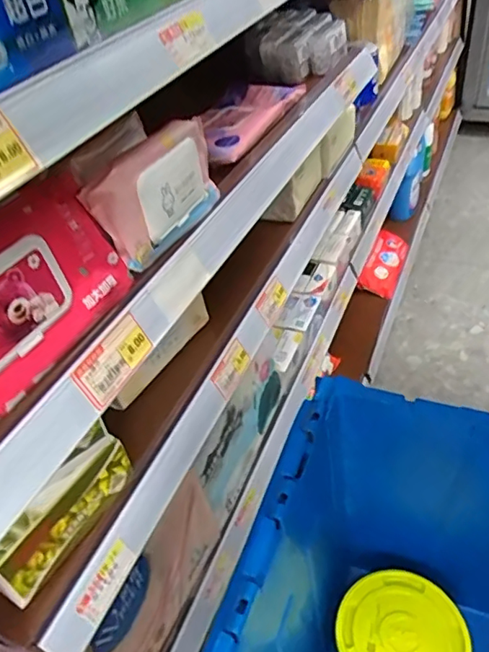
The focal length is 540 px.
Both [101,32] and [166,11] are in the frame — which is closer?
[101,32]

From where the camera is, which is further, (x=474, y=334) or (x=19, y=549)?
(x=474, y=334)

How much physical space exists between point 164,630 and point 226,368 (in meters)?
0.33

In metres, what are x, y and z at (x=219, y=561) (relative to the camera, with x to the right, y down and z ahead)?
(-0.035, 0.329, 0.761)

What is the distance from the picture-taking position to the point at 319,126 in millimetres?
708

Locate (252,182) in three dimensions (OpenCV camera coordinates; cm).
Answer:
(0.8, -15.5, 57.4)

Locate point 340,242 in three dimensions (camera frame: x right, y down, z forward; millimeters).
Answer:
(209, -183, 1172)

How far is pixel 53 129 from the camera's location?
308 millimetres

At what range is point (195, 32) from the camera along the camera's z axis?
42.2 centimetres

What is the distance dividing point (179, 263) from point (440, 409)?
0.29 meters

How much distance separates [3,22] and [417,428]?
487 mm

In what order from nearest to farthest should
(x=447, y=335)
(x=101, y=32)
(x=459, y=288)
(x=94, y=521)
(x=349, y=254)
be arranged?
1. (x=101, y=32)
2. (x=94, y=521)
3. (x=349, y=254)
4. (x=447, y=335)
5. (x=459, y=288)

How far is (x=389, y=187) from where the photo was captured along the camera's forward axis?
148.5 centimetres

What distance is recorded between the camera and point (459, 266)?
2098 mm

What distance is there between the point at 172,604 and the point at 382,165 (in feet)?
3.89

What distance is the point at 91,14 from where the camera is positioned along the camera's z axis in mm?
339

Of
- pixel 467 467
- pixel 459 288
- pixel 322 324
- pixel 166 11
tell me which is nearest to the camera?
pixel 166 11

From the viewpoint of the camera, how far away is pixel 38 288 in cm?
35.6

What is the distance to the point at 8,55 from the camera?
11.28 inches

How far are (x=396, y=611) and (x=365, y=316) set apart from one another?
103.2 cm

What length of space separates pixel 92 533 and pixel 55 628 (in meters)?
0.08

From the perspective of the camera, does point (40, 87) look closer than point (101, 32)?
Yes

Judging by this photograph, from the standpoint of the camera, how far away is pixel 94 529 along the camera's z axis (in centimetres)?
47.4
